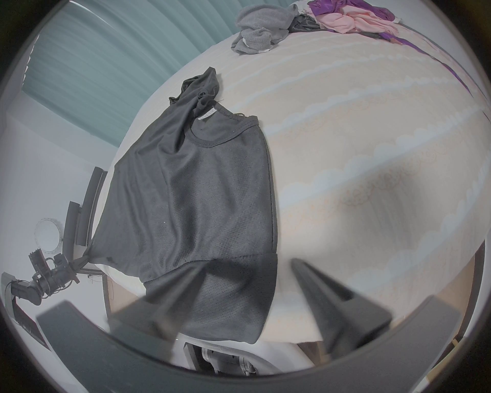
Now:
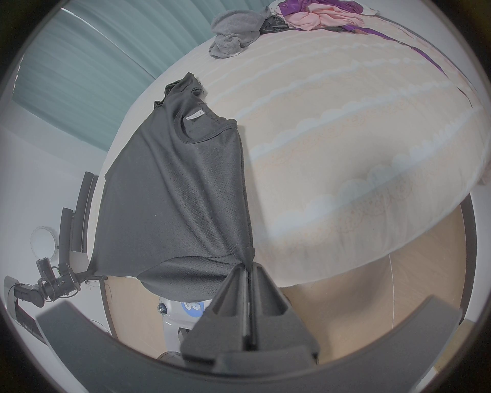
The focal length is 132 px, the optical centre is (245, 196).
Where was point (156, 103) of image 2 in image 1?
[171, 99]
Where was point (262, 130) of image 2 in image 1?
[329, 150]
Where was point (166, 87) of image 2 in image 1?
[184, 82]
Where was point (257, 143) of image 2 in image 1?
[324, 167]
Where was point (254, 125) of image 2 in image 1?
[315, 140]
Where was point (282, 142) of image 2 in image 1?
[358, 172]
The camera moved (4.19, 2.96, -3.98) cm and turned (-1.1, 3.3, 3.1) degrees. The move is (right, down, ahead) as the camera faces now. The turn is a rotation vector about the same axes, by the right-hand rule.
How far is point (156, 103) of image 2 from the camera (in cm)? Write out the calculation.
In image 1: (171, 99)
Lens distortion: too large to triangulate
Estimated depth ≈ 29.9 cm
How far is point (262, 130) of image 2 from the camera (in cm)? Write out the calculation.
In image 1: (329, 150)
Lens distortion: too large to triangulate
Estimated depth ≈ 13.7 cm
